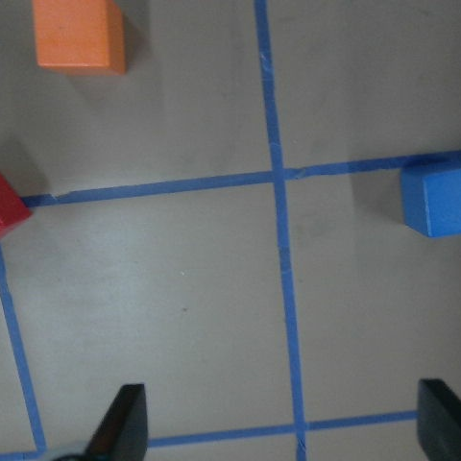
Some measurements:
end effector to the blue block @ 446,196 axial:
18 cm
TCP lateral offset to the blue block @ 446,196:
Right: 14 cm
